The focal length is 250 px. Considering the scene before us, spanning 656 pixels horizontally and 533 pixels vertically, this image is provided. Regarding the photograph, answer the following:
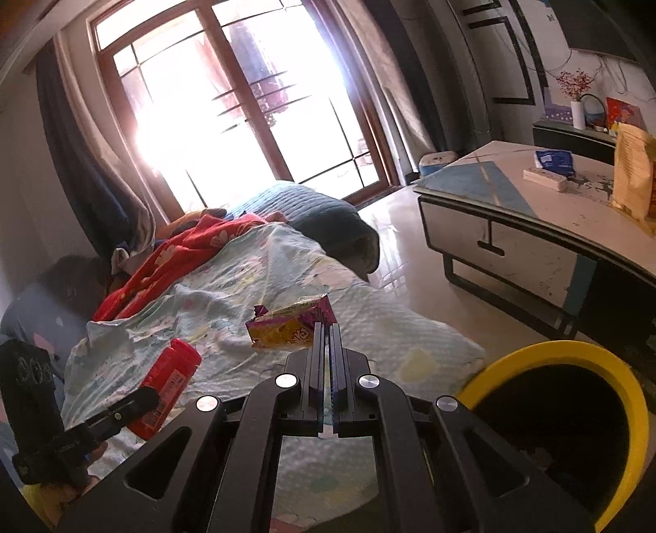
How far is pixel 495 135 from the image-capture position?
1.565 meters

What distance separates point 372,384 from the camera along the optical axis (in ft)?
0.246

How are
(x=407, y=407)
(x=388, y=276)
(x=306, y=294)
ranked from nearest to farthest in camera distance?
1. (x=407, y=407)
2. (x=306, y=294)
3. (x=388, y=276)

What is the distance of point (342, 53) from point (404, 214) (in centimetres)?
136.1

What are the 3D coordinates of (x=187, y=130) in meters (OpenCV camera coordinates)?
(-0.945, -0.947, 1.325)

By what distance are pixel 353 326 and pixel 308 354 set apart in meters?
0.161

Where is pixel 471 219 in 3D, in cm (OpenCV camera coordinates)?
(43.9, -15.3, 66.0)

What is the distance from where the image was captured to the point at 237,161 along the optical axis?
1569 millimetres

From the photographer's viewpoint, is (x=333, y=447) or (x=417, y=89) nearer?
(x=333, y=447)

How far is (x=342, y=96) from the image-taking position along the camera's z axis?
5.335 feet

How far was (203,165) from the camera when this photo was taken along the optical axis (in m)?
1.475

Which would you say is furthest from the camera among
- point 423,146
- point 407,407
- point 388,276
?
point 423,146

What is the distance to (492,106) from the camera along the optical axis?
1.427 meters

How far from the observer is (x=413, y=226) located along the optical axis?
1.473m

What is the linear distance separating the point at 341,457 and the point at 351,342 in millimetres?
112

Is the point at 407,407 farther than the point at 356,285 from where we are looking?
No

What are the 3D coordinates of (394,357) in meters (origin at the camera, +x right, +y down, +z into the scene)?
(0.059, 0.077, 0.205)

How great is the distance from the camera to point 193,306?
1.351 feet

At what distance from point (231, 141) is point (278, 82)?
1.842 feet

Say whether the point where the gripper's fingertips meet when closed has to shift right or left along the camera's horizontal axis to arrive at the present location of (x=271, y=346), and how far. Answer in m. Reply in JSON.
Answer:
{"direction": "left", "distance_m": 0.034}

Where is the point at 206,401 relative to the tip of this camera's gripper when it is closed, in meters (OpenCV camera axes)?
(-0.039, 0.005, -0.065)

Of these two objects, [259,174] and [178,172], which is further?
[259,174]

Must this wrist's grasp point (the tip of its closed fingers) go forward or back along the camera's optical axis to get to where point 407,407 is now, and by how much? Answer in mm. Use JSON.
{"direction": "back", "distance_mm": 65}

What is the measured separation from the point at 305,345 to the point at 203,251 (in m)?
0.537

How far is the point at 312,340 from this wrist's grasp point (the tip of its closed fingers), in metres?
0.009

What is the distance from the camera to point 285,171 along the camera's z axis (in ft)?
5.476

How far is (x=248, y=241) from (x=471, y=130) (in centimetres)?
207.1
